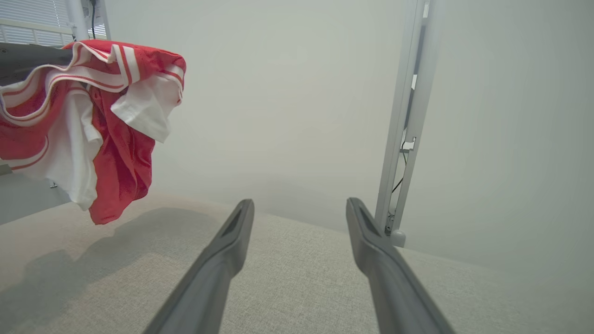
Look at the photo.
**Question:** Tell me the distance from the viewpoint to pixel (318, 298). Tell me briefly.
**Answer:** Depth: 0.250 meters.

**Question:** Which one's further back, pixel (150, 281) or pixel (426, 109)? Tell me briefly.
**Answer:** The more distant is pixel (426, 109).

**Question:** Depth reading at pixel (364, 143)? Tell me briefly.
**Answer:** 0.588 meters from the camera.

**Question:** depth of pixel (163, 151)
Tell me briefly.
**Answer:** 0.881 meters from the camera.

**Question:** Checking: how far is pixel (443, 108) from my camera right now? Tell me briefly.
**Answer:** The depth is 0.504 meters.

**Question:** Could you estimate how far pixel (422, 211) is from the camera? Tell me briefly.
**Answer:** About 0.593 meters from the camera.

